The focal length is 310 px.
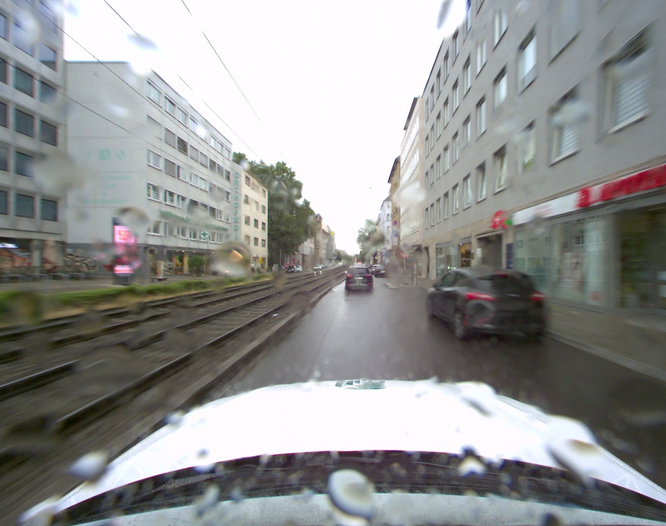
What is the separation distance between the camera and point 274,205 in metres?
77.3

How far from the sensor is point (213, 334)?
7640 mm

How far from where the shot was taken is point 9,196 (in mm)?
30707

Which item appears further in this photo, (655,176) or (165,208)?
(165,208)

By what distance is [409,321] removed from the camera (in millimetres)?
8069

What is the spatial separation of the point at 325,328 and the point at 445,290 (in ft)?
9.97

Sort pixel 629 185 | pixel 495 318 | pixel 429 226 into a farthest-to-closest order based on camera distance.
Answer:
pixel 429 226 → pixel 629 185 → pixel 495 318

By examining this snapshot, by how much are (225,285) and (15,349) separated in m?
13.6

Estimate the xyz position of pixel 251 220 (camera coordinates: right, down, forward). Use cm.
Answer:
(-1356, -713, 5297)

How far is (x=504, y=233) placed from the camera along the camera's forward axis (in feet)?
40.6

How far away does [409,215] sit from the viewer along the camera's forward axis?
35.9 m

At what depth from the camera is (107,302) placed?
1128 cm

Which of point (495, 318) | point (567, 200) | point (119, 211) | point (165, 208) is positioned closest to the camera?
point (495, 318)

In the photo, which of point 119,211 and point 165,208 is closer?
point 119,211

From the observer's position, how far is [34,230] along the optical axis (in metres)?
27.6

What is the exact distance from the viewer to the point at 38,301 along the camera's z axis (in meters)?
8.84

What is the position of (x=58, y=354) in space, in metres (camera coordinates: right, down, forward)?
(-4.95, 1.66, 5.98)

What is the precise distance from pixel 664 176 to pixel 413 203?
91.7 ft

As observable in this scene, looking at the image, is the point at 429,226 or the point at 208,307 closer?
the point at 208,307

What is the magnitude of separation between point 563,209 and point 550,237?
3.42 ft

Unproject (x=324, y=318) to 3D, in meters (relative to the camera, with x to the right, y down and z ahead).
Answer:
(-0.21, 1.60, 8.98)

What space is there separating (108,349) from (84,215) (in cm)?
3072

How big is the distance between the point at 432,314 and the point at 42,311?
10673 mm
